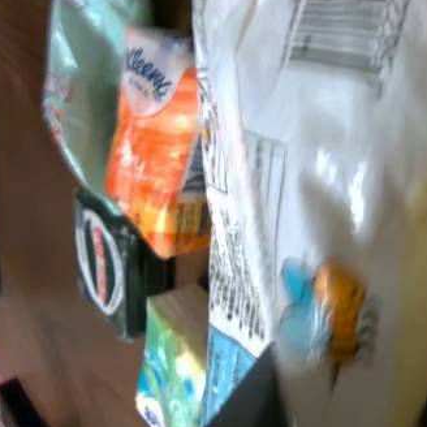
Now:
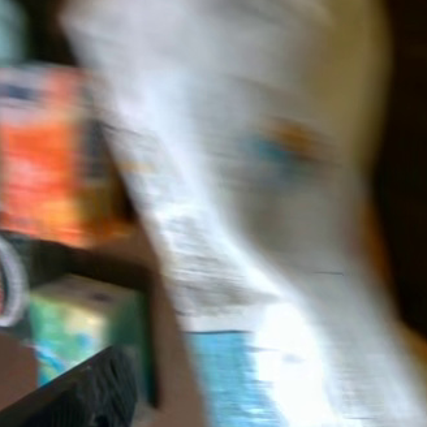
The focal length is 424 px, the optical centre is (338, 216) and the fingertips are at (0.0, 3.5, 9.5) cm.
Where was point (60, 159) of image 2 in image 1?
[164, 165]
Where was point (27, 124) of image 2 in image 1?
[145, 117]
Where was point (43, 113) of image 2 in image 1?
[160, 111]
